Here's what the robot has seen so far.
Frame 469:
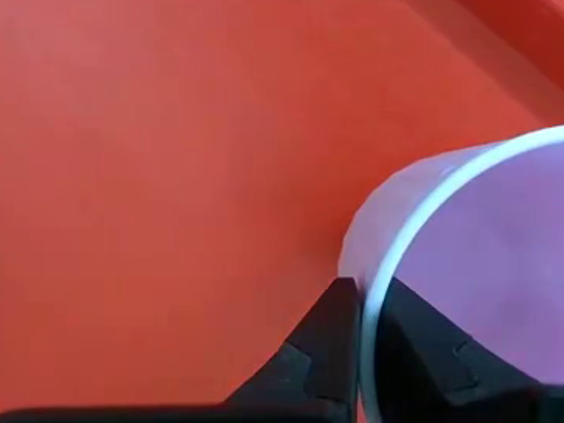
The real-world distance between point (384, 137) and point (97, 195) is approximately 12.0 centimeters.
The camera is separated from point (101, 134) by 21.2 centimeters.
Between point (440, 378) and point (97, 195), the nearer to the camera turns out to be point (440, 378).
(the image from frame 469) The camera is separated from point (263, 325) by 21.2 centimeters.
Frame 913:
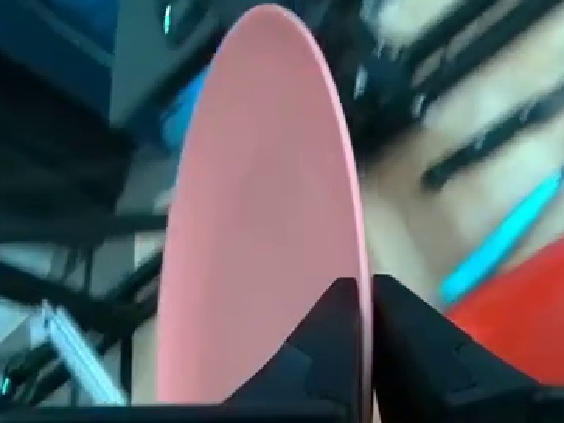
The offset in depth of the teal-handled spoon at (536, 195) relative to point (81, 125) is -216.8 centimeters.
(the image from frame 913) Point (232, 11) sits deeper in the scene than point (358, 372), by 37.6 centimeters.
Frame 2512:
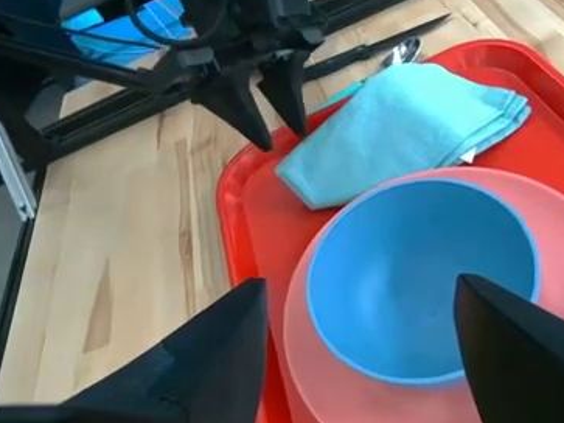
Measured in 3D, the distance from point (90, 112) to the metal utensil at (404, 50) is 46.6 centimeters.
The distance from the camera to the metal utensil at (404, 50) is 58.4 centimeters.
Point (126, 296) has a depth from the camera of 52.2 centimeters.
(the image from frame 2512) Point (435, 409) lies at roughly 33.0 centimeters from the camera.
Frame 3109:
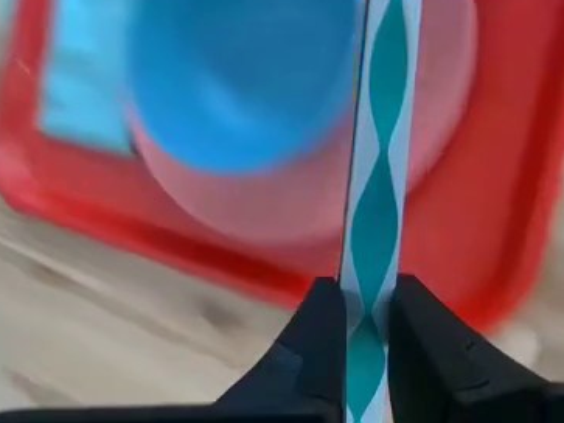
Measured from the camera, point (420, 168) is 29.0 centimeters away.
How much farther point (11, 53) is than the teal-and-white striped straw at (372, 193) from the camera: 35.9 centimeters.
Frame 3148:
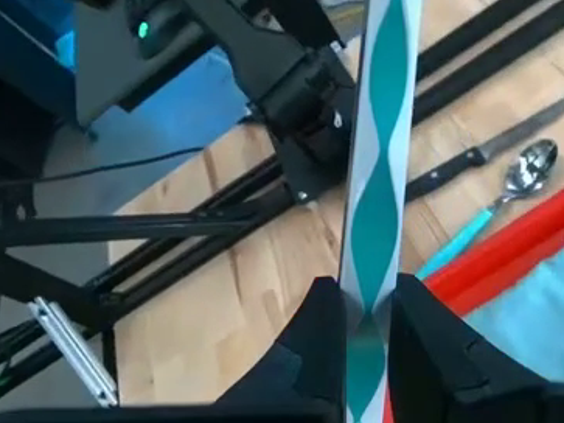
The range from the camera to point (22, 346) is 71.0 centimeters.
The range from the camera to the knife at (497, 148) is 48.1 centimeters.
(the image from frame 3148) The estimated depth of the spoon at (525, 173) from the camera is 44.4 centimeters.
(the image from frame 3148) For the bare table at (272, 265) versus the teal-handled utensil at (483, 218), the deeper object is the bare table.
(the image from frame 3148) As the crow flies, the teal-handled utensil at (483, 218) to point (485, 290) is 6.6 centimeters.
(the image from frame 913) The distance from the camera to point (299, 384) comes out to 6.2 centimeters.
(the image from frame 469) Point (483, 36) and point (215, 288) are 14.6 centimeters apart.
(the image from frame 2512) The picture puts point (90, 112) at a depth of 76.6 centimeters.
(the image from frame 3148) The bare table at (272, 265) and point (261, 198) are 8.1 centimeters apart.
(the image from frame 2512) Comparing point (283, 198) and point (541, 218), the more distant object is point (283, 198).
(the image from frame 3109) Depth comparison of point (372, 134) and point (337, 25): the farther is point (337, 25).
